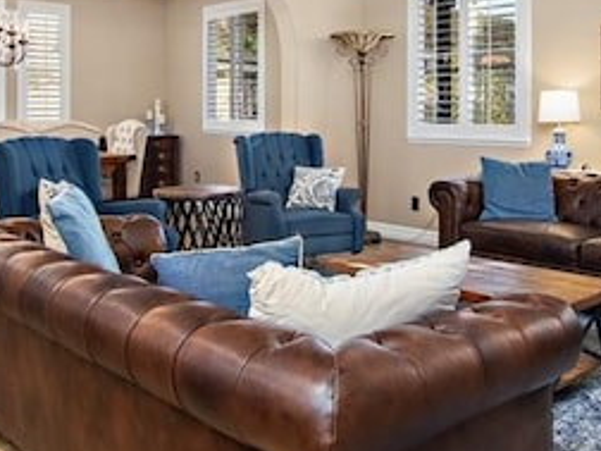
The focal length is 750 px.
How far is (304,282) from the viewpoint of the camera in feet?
5.55

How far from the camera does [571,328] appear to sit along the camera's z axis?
5.85 ft

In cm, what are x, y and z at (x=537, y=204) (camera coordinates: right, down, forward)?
(154, -15, 475)

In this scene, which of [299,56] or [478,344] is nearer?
[478,344]

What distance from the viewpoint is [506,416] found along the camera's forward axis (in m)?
1.76

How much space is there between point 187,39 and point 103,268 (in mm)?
7011

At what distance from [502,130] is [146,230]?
334cm

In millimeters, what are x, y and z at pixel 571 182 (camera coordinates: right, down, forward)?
(1786, -287, 4811)

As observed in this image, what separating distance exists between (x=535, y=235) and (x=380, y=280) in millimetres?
2849

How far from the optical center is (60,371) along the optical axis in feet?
7.36

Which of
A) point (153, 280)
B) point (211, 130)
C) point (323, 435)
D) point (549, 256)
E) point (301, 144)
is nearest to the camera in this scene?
point (323, 435)

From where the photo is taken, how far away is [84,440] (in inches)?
86.6

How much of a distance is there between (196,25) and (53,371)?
700 centimetres

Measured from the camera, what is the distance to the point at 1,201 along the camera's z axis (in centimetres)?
427

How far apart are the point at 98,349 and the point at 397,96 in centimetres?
504

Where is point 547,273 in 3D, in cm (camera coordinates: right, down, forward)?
(113, 21, 341)

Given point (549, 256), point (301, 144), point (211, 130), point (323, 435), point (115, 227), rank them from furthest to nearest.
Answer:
point (211, 130) > point (301, 144) > point (549, 256) > point (115, 227) > point (323, 435)

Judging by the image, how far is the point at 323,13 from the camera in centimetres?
648

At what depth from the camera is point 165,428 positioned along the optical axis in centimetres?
182

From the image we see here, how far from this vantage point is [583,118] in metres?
5.19

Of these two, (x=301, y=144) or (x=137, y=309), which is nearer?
(x=137, y=309)

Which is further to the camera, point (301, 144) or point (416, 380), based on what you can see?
point (301, 144)

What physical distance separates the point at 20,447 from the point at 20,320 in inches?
21.0
